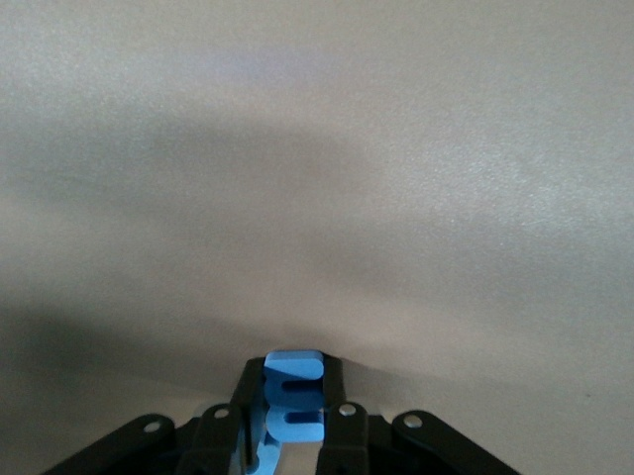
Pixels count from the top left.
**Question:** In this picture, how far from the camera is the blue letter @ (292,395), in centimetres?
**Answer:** approx. 14.5 centimetres

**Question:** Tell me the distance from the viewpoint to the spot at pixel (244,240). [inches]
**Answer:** approx. 5.8 inches

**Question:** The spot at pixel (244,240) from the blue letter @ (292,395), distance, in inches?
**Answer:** approx. 2.4 inches

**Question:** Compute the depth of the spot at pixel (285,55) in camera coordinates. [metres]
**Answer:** approx. 0.136 metres

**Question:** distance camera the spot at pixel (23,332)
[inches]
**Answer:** approx. 6.2 inches

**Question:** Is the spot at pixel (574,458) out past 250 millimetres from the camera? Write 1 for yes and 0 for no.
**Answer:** 0

